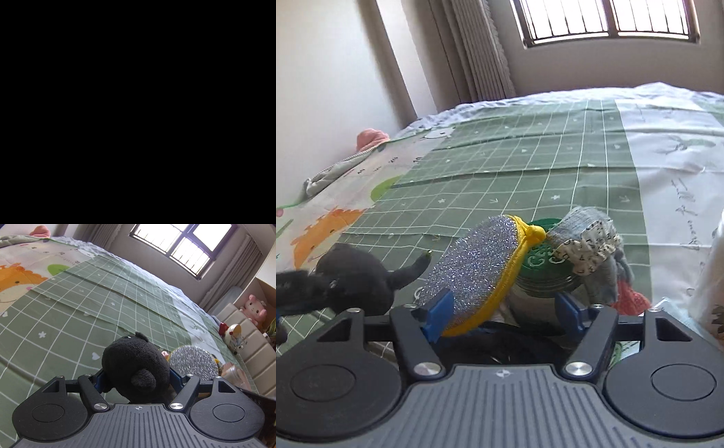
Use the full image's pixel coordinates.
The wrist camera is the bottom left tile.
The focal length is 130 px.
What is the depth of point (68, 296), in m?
0.275
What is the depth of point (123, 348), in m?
0.108
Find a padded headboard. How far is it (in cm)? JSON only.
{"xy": [241, 322], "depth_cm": 104.4}
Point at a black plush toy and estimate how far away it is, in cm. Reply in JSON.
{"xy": [136, 363], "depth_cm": 10.4}
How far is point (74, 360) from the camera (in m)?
0.180
